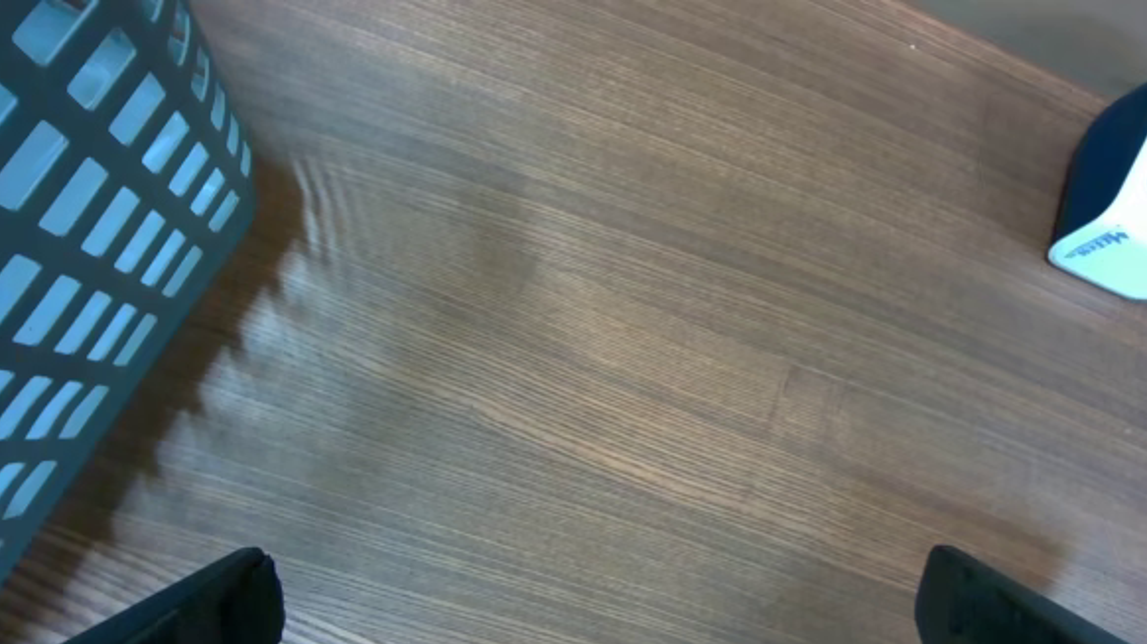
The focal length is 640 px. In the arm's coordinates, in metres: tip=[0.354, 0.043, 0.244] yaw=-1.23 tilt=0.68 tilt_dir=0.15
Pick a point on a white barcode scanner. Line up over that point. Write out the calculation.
White barcode scanner: at (1144, 215)
Going straight down, the gripper lands at: (522, 514)
Offset right in the image ~ 0.352 m
Offset up in the image ~ 0.173 m
Image right, in the arm's axes = (cos(yaw), sin(yaw)) = (cos(-1.23), sin(-1.23)) = (0.334, -0.942)
Image up, in the arm's axes = (-sin(yaw), cos(yaw)) = (0.942, 0.334)
Move = offset right * image right + offset up * image up = 0.352 * (0.334, -0.942) + 0.173 * (0.942, 0.334) = (0.281, -0.274) m
New position = tip + move = (0.354, 0.043) + (0.281, -0.274) = (0.635, -0.231) m
Length of the move = sqrt(0.281**2 + (-0.274)**2) = 0.392 m
Lined up before the move (within 0.02 m)? 0.392 >= 0.02, so no
